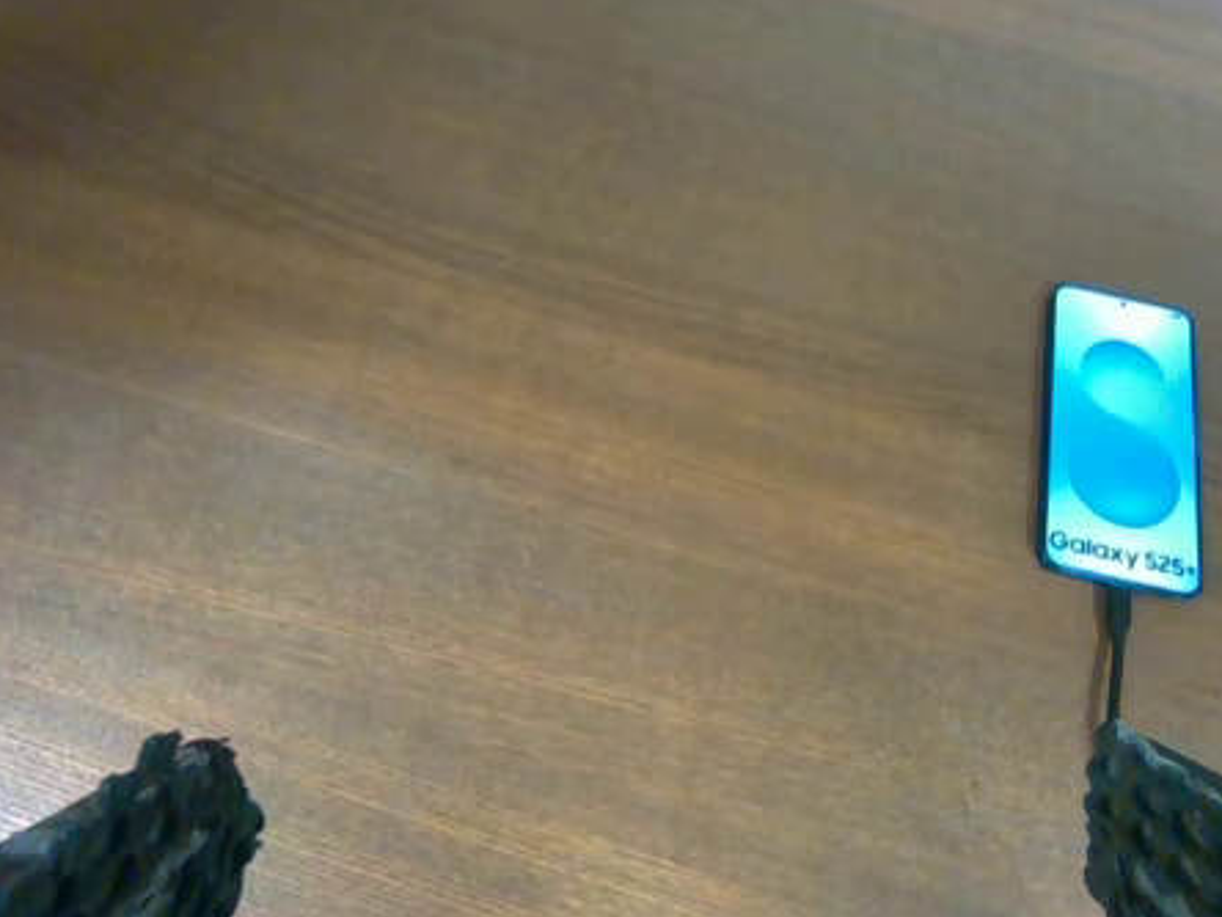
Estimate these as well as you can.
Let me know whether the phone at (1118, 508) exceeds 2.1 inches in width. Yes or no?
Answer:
Yes.
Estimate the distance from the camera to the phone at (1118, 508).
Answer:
Along the camera's viewing axis, the phone at (1118, 508) is 16.2 inches out.
